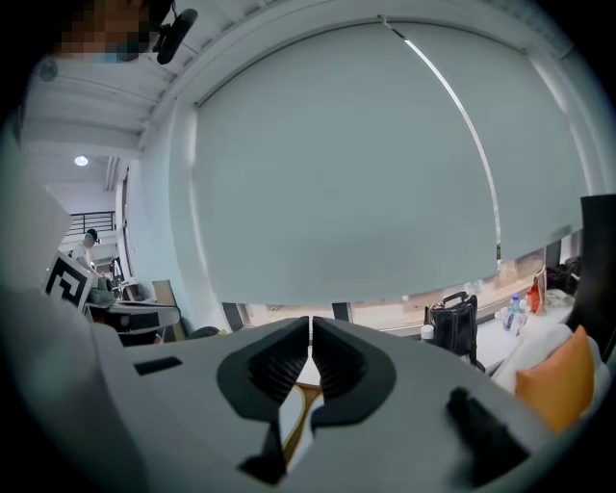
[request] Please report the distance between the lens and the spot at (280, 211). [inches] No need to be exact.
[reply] 28 in
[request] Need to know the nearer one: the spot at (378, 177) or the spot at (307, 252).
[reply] the spot at (378, 177)
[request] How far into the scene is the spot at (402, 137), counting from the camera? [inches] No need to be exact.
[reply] 19 in
